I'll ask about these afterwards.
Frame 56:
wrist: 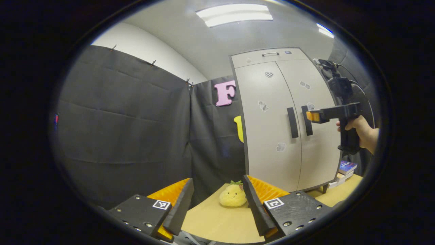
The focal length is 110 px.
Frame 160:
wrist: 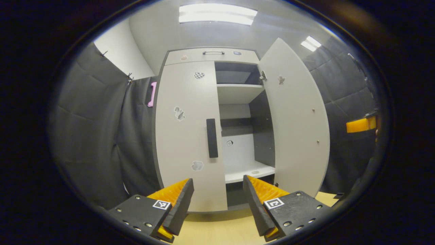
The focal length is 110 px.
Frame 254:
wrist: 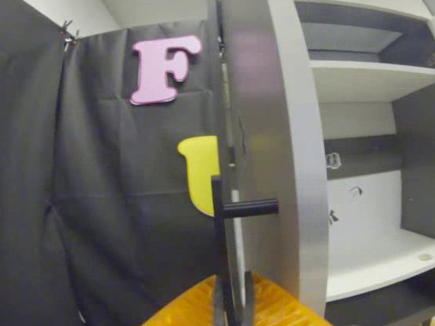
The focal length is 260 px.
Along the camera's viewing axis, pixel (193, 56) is 35.2cm out.
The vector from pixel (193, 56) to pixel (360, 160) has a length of 29.6cm.
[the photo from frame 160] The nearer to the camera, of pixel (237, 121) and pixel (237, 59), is pixel (237, 59).
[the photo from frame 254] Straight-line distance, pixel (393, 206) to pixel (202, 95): 33.3cm.
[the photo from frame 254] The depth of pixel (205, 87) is 35.3cm.
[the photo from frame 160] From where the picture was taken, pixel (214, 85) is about 20.1cm away.
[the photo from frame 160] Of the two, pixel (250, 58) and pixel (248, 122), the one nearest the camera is pixel (250, 58).
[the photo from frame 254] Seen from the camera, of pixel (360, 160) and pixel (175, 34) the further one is pixel (175, 34).
